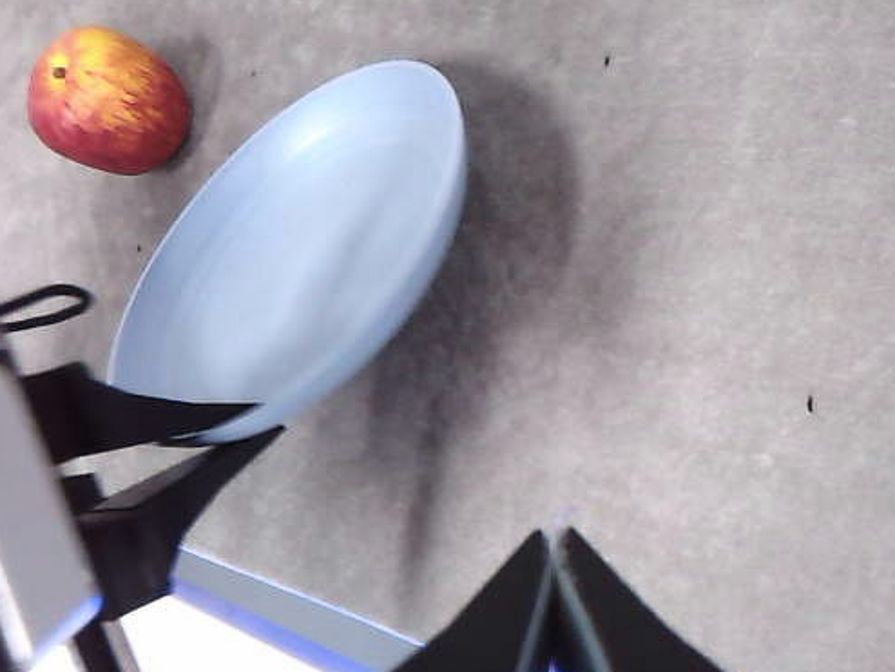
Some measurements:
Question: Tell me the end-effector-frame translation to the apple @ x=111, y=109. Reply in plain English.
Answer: The apple @ x=111, y=109 is 0.226m left, 0.056m up and 0.325m forward.

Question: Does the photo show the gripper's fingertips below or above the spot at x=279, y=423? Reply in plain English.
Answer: In the photo, the gripper's fingertips are below the spot at x=279, y=423.

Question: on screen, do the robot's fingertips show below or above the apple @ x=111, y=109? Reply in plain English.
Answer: The robot's fingertips appear below the apple @ x=111, y=109 in the image.

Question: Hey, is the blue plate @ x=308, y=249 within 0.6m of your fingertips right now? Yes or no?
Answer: Yes.

